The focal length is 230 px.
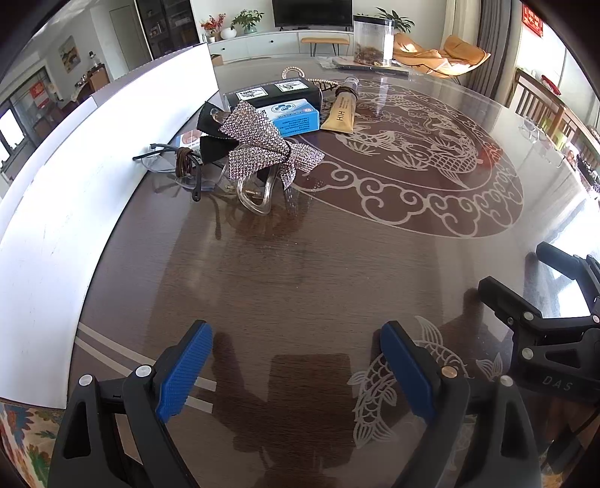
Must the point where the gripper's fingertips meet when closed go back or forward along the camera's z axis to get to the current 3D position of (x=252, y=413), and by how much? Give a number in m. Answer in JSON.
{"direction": "back", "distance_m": 0.028}

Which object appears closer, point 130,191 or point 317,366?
point 317,366

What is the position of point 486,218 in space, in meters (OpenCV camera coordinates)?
(0.171, -0.037, 0.150)

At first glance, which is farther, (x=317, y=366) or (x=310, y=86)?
(x=310, y=86)

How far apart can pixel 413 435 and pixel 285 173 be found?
183mm

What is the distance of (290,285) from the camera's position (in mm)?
137

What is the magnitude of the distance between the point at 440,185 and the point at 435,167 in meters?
0.03

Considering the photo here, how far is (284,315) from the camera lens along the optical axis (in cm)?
12.8

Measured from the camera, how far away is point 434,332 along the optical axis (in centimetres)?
11.4

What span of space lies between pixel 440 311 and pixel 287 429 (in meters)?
0.11

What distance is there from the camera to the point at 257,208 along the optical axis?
145mm

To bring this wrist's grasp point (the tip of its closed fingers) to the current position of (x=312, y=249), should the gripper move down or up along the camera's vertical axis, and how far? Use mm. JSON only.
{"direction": "up", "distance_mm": 42}

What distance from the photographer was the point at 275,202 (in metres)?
0.17

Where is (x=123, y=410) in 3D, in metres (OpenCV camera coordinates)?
(-0.061, 0.054, 0.052)

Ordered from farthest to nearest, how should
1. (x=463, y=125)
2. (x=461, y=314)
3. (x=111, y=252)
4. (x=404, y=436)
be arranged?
(x=463, y=125) > (x=111, y=252) > (x=461, y=314) > (x=404, y=436)

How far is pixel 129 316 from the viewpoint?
0.434 ft

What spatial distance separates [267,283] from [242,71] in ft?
1.63

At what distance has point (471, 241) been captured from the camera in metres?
0.14

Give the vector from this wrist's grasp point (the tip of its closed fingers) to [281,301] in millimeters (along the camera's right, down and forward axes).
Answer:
(-7, -11, 2)

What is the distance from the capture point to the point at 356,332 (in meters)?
0.12

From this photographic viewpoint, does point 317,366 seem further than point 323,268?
No

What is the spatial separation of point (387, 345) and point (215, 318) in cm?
9.7

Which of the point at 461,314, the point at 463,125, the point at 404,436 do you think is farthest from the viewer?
the point at 463,125

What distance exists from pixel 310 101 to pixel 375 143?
3.53 inches

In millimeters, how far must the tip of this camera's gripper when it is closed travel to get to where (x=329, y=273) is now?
36

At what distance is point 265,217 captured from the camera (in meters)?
0.16

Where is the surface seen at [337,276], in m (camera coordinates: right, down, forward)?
(0.026, 0.009, 0.137)
